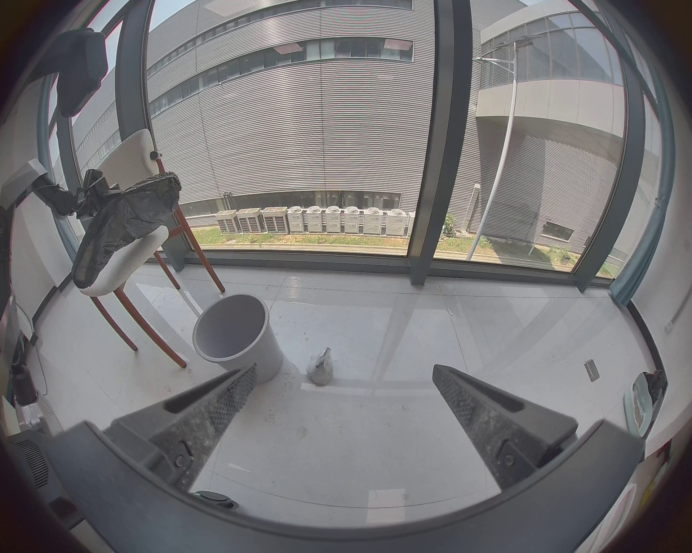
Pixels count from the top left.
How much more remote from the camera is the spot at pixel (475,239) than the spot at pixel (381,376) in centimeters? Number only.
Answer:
27.7
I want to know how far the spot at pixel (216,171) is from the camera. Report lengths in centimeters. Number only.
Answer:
72.5
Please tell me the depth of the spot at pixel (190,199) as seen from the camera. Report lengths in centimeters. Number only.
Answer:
81.4
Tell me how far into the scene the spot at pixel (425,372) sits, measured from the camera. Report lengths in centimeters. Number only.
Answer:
56.1
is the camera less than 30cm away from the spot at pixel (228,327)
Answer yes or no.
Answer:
No.
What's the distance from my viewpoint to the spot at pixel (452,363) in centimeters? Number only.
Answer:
57.8
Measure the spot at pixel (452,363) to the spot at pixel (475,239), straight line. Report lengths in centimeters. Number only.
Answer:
63.9
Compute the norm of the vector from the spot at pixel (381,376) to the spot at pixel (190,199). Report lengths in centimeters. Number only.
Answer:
126.7
